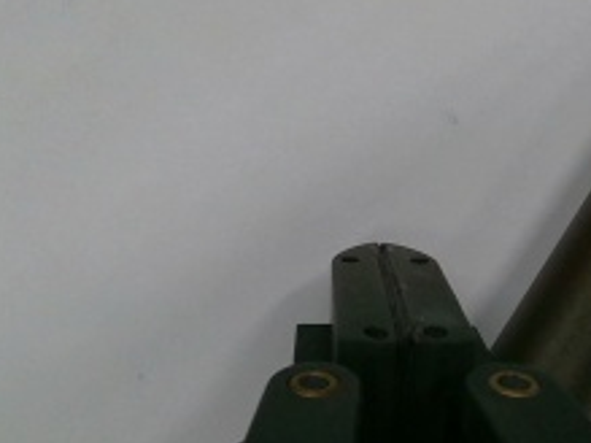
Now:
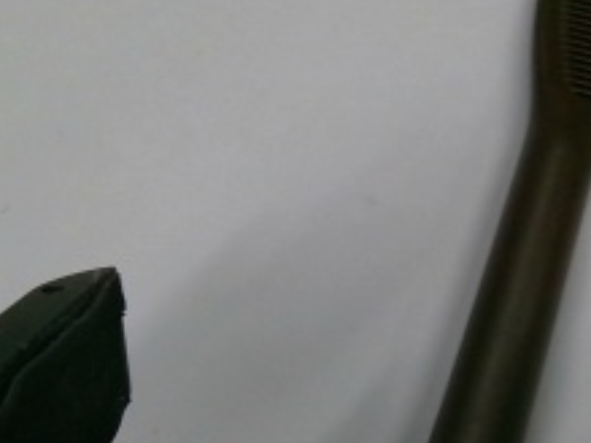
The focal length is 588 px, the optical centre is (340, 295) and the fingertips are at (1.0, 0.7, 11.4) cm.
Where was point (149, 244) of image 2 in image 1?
[171, 152]
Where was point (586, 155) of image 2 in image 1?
out of view
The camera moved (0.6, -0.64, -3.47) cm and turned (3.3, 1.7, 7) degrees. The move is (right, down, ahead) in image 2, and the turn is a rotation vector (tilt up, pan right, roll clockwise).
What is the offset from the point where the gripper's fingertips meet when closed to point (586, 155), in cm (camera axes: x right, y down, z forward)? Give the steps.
Same point in image 1: out of view, so can't triangulate
Depth ≈ 14.2 cm
Right of the camera = (x − centre x) × depth / focal length = (586 − 340) × 14.2 / 588 = 5.9 cm
Down from the camera = (y − centre y) × depth / focal length = (155 − 295) × 14.2 / 588 = -3.4 cm
Offset = (right, down, depth) − fingertips = (5.9, -3.4, 14.2) − (1.0, 0.7, 11.4) = (4.9, -4.1, 2.8) cm
Would the fingertips close on that exact spot? no
